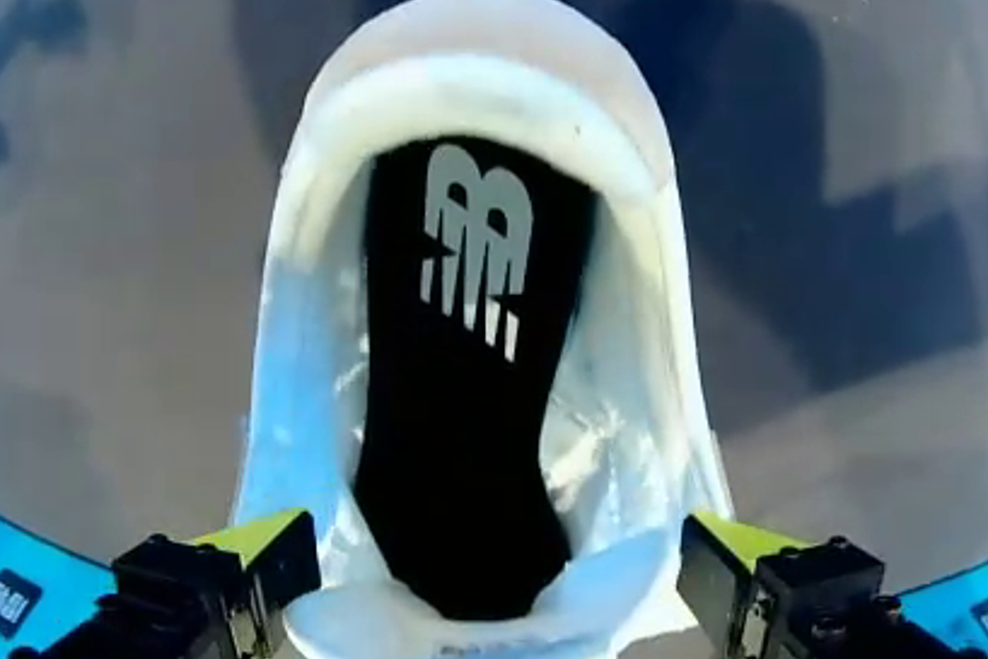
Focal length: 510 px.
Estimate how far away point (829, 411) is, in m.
0.20
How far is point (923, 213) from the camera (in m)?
0.17
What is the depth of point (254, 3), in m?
0.14
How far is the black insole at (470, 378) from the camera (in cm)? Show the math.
Real size ≈ 5.4 cm
Edge pixels: (367, 371), (552, 385)
Size in pixels = √((552 - 367)² + (385 - 371)²) = 186 px
Depth = focal length · real size / size in pixels = 510 · 5.4 / 186 = 14.8 cm
